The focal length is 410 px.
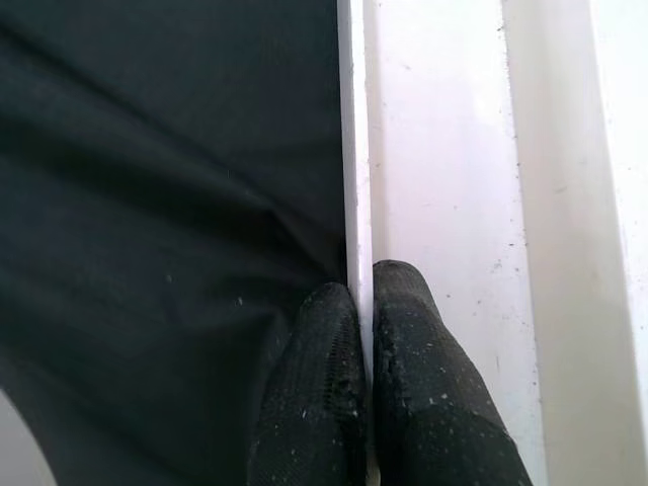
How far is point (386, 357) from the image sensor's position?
6.6 cm

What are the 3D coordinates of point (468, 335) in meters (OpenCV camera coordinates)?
(0.047, 0.031, 0.132)

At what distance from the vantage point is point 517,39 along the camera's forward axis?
151mm

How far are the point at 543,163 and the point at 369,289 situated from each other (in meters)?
0.096

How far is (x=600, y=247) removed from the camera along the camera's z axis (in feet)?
0.404

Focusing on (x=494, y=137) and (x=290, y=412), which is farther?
(x=494, y=137)

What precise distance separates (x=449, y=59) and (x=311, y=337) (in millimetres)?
123

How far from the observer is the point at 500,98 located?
14.8 centimetres

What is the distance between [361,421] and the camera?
6.2cm

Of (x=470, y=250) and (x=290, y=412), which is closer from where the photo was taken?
(x=290, y=412)

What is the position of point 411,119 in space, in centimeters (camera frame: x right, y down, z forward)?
(3.1, -4.1, 14.2)

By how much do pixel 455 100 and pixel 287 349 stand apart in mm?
114

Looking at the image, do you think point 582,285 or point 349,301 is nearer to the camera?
point 349,301

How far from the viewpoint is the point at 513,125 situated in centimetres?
14.8

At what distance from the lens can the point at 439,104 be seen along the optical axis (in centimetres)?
14.4

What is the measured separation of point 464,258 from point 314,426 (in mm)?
91

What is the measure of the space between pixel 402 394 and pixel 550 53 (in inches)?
5.51

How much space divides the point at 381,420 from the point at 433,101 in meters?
0.115

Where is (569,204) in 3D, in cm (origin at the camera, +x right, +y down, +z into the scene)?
(8.0, -1.1, 13.3)

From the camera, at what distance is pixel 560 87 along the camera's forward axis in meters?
0.141

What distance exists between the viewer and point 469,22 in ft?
0.503
